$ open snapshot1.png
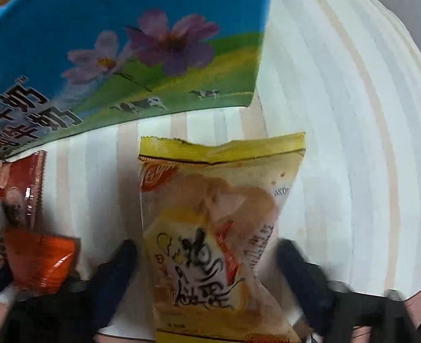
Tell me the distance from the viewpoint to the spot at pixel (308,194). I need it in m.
0.101 metres.
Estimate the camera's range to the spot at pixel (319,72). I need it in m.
0.109 metres.
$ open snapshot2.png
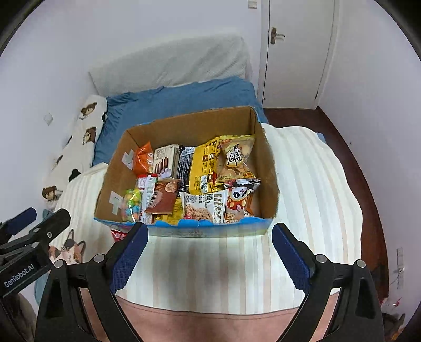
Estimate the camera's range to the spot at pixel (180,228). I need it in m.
0.276 metres.
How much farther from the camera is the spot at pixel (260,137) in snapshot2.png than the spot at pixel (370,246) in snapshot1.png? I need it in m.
0.256 metres.
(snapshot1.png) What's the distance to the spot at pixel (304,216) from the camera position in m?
0.100 metres.
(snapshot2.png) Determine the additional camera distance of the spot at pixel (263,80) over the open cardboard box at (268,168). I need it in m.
1.127 metres.
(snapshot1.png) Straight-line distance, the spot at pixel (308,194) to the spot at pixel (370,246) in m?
0.058 metres.
